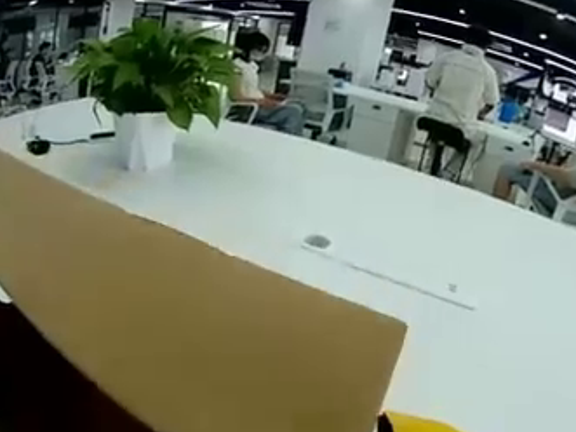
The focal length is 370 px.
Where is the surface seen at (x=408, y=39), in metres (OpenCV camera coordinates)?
(1.835, -2.940, 5.290)

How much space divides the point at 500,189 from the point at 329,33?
3.860 metres

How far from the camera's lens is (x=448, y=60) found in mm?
2274

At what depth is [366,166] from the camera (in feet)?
3.188

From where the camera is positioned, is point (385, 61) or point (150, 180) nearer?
point (150, 180)

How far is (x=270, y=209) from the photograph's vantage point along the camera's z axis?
0.637m

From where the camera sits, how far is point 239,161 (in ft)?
2.836

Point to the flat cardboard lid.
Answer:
[164, 330]

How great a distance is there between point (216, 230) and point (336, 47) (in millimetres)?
5332

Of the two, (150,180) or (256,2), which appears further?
(256,2)

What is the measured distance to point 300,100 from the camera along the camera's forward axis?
10.859ft

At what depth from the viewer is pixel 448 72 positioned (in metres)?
2.285

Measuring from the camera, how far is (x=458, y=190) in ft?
2.995

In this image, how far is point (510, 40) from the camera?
4.558 m

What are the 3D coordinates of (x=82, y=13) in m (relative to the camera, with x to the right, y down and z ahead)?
(-4.168, -3.981, 5.561)

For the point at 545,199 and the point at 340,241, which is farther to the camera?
the point at 545,199

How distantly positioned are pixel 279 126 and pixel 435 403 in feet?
9.304

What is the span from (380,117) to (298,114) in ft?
2.392
